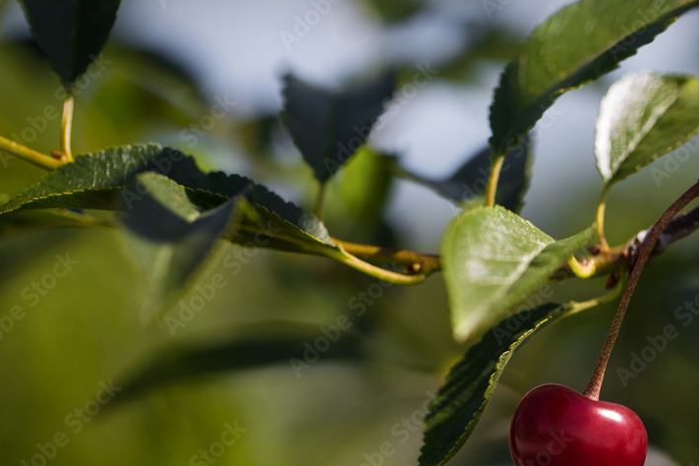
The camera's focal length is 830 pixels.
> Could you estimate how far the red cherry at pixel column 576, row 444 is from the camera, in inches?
I'd estimate 4.8 in.
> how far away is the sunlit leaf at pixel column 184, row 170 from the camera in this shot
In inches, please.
Depth: 4.7 in.
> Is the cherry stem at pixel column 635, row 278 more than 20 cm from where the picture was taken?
no
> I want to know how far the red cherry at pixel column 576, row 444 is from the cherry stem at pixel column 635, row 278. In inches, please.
~1.0 in
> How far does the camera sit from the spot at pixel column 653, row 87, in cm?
Approximately 14.1 cm.
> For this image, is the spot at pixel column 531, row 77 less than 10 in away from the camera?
yes
